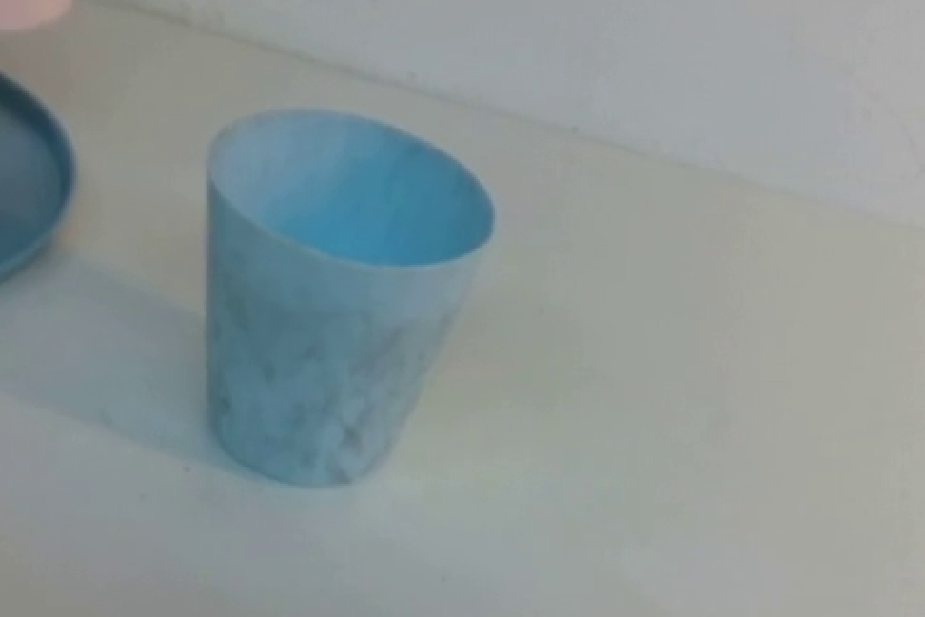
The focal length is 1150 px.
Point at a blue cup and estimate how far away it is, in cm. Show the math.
Location: (349, 231)
Endpoints: (345, 481), (353, 116)
Apparent size = sqrt((353 - 345)^2 + (481 - 116)^2) = 365 px
Real size ≈ 10.9 cm
Depth = focal length * real size / apparent size = 1150 * 10.9 / 365 = 34.3 cm
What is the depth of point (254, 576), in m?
0.323
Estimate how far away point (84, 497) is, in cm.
32.9
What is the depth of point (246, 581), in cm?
32.1
